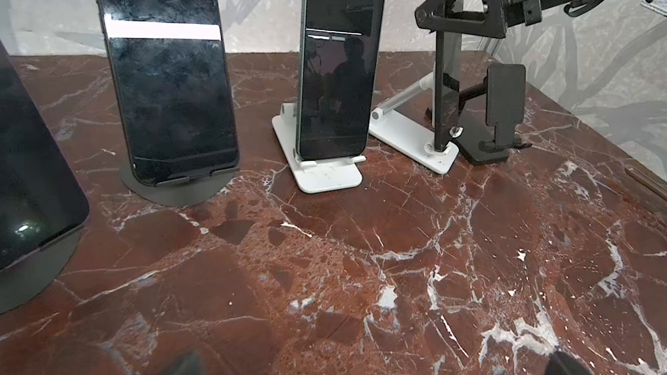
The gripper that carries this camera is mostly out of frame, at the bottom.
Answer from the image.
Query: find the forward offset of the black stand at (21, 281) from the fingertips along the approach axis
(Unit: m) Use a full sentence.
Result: To be level with the black stand at (21, 281), the gripper must still advance 0.097 m.
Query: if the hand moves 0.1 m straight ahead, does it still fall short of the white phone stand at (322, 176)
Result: yes
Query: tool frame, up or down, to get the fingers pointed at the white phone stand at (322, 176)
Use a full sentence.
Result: For pointing at the white phone stand at (322, 176), the required vertical shift in the gripper's own frame is down.
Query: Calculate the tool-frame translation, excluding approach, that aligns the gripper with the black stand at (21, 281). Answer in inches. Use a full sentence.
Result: To center the black stand at (21, 281) on the tool axis, the gripper moves 8.3 in to the left and 2.4 in down.
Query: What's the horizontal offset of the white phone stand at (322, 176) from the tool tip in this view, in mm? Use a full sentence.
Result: The side offset from the fingertips to the white phone stand at (322, 176) works out to 50 mm to the left.
